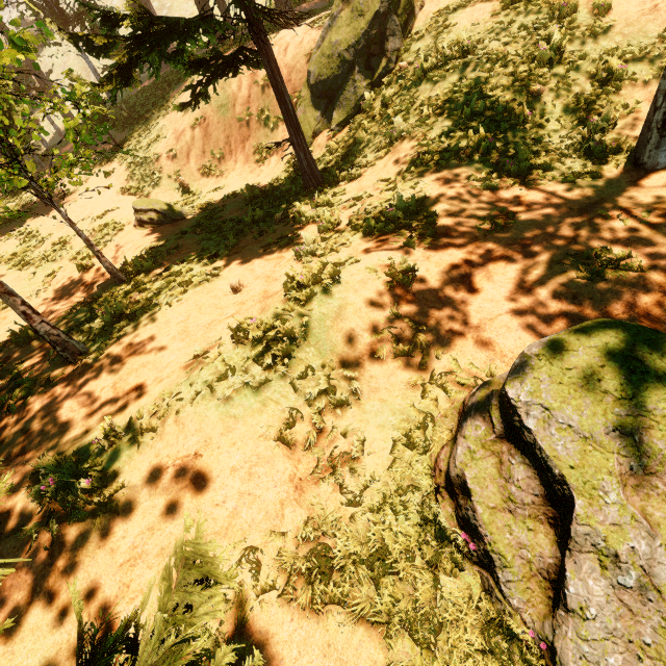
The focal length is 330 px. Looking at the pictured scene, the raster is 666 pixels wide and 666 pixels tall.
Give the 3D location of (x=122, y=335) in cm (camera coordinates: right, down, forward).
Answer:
(-457, 6, 722)

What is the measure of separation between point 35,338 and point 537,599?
11181 mm

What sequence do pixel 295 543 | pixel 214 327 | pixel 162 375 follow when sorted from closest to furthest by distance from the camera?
pixel 295 543, pixel 162 375, pixel 214 327

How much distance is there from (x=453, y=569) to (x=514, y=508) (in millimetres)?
823

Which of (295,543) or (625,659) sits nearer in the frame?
(625,659)

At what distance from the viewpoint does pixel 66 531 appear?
4176 millimetres

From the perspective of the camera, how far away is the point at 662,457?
2.44 m

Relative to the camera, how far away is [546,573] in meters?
2.58

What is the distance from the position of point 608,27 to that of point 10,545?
16.1 m

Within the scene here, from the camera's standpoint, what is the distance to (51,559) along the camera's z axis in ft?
13.1

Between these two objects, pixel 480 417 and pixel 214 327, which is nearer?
pixel 480 417

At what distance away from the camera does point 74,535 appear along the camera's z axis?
13.5ft

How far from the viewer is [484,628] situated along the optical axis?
2658 millimetres

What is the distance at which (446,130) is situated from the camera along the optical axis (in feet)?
29.0

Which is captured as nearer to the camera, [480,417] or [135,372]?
[480,417]

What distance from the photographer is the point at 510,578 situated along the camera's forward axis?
266cm

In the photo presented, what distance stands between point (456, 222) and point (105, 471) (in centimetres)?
720

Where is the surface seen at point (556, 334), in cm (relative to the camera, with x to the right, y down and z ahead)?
(204, 1, 304)

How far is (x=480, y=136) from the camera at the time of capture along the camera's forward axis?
26.5 feet

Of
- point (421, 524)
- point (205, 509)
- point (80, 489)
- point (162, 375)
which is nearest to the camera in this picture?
point (421, 524)

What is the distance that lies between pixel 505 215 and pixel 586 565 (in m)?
5.95

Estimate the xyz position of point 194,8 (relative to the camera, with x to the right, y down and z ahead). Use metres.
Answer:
(-14.54, -33.92, 34.84)

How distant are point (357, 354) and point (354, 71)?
11.9 m
